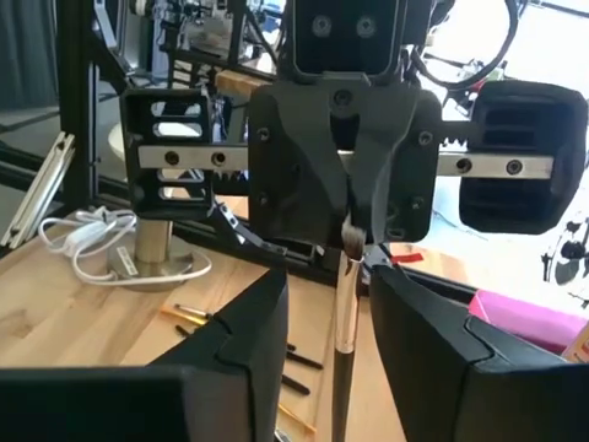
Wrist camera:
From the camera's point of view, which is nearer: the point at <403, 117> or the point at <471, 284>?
point at <403, 117>
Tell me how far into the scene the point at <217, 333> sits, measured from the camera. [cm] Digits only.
6.9
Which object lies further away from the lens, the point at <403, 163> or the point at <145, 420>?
point at <403, 163>
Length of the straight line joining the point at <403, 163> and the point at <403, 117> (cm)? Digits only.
1.9
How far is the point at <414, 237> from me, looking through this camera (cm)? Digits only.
15.7
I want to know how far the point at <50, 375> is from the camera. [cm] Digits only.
3.6
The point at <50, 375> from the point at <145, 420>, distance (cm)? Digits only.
0.9
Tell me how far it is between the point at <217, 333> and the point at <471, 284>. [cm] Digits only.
61.4
